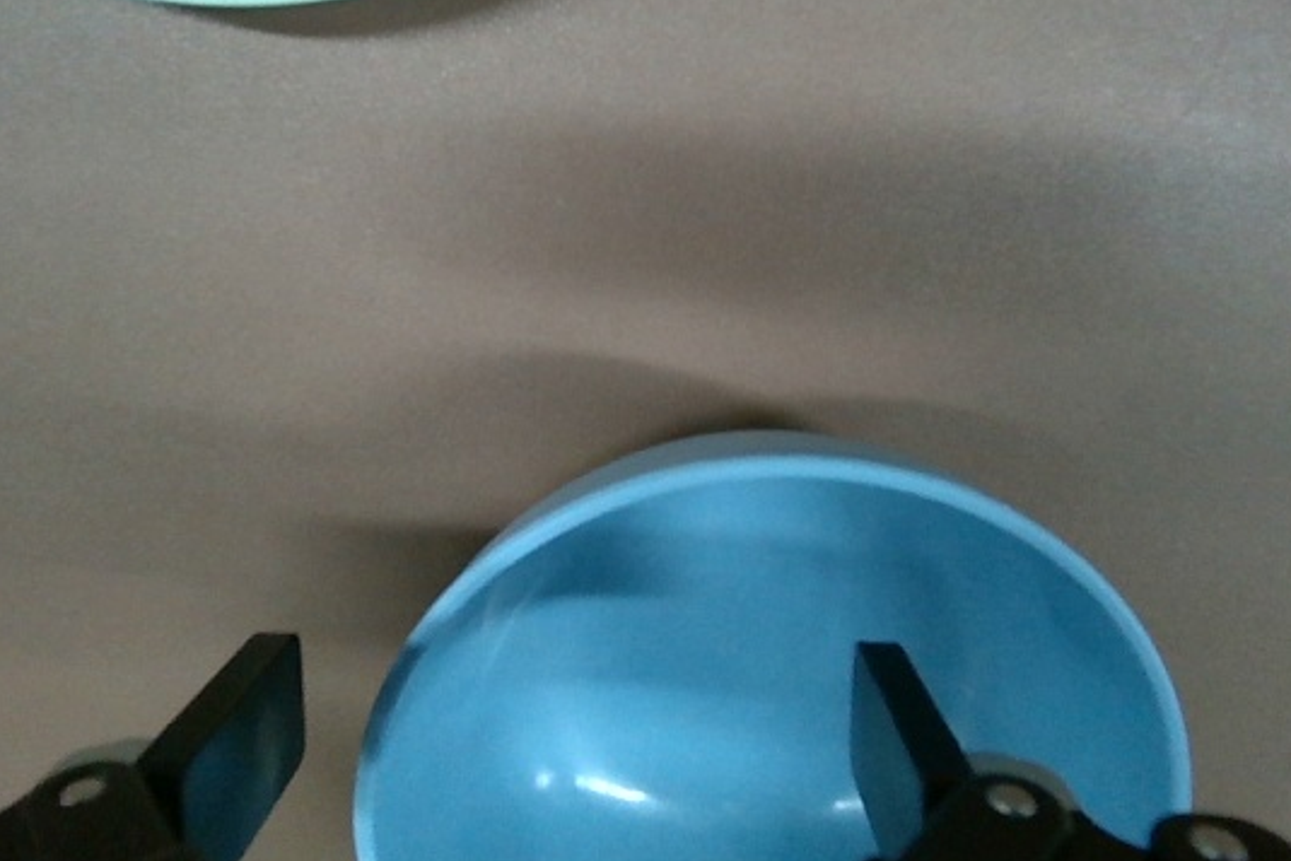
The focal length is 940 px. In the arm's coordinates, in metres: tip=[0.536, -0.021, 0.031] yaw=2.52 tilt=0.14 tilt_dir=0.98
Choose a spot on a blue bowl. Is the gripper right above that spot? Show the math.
Blue bowl: pixel (611, 724)
Spot straight below the gripper: (586, 606)
Gap right in the image ≈ 0.005 m
Gap up in the image ≈ -0.027 m
Image right, in the arm's axes = (cos(yaw), sin(yaw)) = (cos(2.52), sin(2.52)) = (-0.813, 0.582)
Image up, in the arm's axes = (-sin(yaw), cos(yaw)) = (-0.582, -0.813)
Move = gap right × image right + gap up × image up = 0.005 × (-0.813, 0.582) + (-0.027) × (-0.582, -0.813) = (0.012, 0.025) m
Goal = tip + move = (0.536, -0.021) + (0.012, 0.025) = (0.548, 0.004) m
Distance to move = √(0.012² + 0.025²) = 0.028 m
Lined up (within 0.02 m)? 0.028 ≥ 0.02, so no
